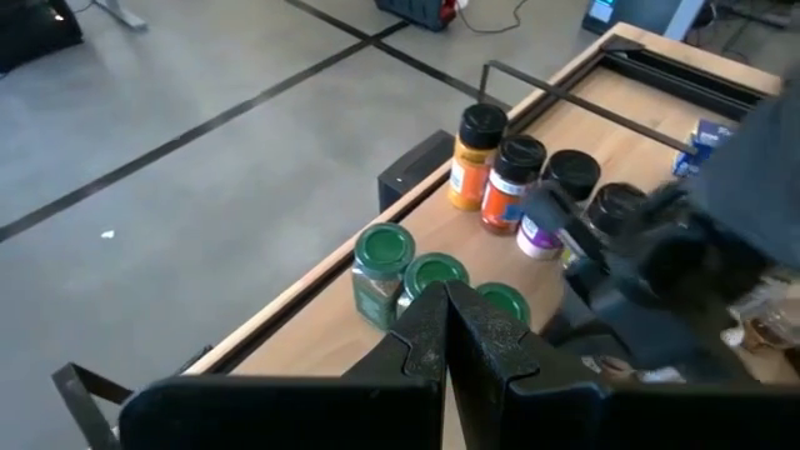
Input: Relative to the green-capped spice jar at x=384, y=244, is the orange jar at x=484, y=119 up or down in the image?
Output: up
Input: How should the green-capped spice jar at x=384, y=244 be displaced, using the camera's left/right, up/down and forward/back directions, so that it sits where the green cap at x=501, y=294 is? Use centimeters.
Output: right by 8.0 cm, down by 3.3 cm, back by 2.3 cm
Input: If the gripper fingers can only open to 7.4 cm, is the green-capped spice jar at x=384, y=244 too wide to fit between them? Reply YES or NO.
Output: NO
